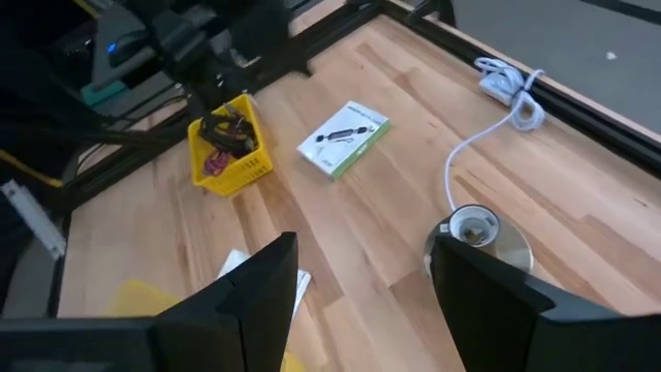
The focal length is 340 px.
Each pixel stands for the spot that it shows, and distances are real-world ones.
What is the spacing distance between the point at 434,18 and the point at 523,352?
61.9cm

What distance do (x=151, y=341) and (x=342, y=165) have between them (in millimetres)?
426

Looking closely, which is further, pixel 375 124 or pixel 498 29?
pixel 498 29

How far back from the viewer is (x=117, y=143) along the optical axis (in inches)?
24.24

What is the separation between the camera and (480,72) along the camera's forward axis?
0.479m

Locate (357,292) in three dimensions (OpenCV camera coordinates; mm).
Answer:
(22, 113, 362)

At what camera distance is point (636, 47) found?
143.7 cm

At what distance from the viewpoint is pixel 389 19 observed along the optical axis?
0.641 metres

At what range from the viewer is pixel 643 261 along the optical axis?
288 mm

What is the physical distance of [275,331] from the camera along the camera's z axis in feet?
0.259

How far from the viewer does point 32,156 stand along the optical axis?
2.025 feet

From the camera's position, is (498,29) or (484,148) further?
(498,29)

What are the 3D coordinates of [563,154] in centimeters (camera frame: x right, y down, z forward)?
(25.0, -3.7, 36.8)

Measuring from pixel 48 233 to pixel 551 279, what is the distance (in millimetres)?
766

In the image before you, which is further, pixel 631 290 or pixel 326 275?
pixel 326 275

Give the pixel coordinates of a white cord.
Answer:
[526, 112]

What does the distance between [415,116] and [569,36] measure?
5.352 feet

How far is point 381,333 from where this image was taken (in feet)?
1.086
